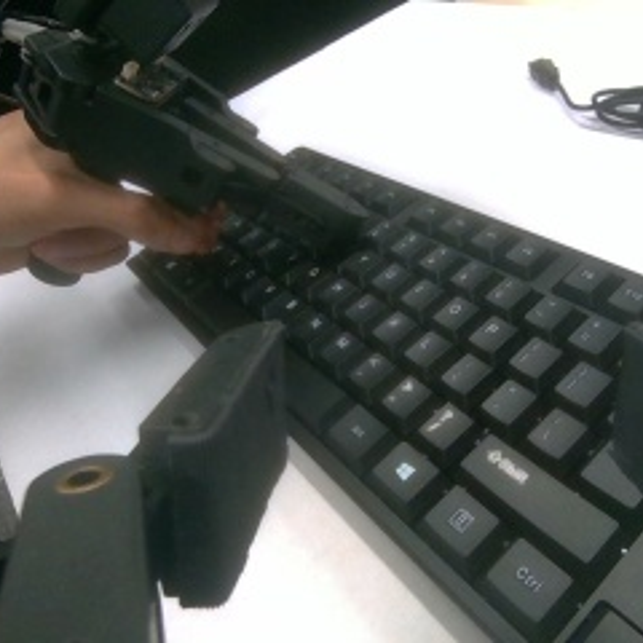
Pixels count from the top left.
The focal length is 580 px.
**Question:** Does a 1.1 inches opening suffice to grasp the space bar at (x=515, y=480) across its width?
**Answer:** Yes.

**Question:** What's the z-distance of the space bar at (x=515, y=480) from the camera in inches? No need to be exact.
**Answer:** 6 inches.

